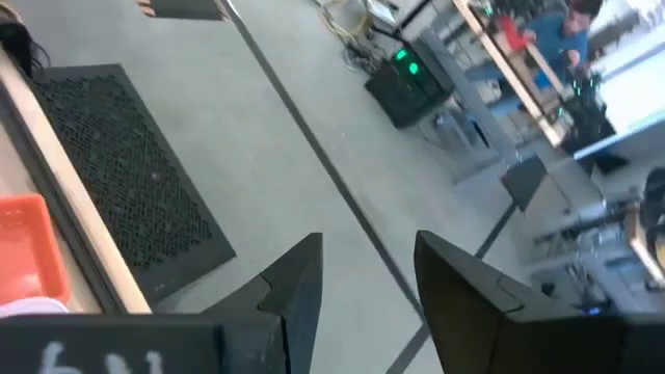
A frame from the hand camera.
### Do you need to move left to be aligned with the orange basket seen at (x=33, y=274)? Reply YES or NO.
YES

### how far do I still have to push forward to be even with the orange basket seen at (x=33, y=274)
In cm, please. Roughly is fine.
20 cm

